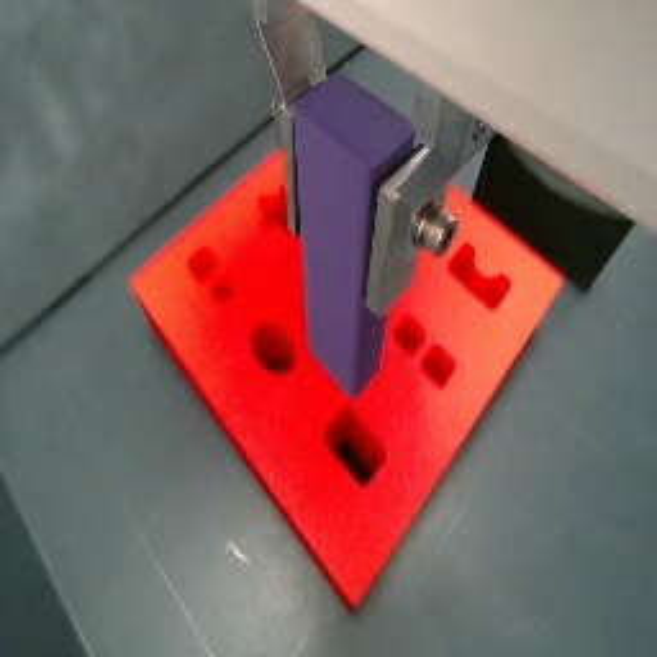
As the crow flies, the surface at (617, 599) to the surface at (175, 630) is 11.1 inches.
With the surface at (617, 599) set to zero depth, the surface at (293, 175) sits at -4.8 inches.
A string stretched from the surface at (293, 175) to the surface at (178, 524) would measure 8.6 inches.
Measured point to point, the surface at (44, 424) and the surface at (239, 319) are 6.6 inches apart.
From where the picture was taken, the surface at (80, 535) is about 10.8 inches away.
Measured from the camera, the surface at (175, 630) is 9.9 inches away.
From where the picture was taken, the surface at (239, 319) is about 11.1 inches away.
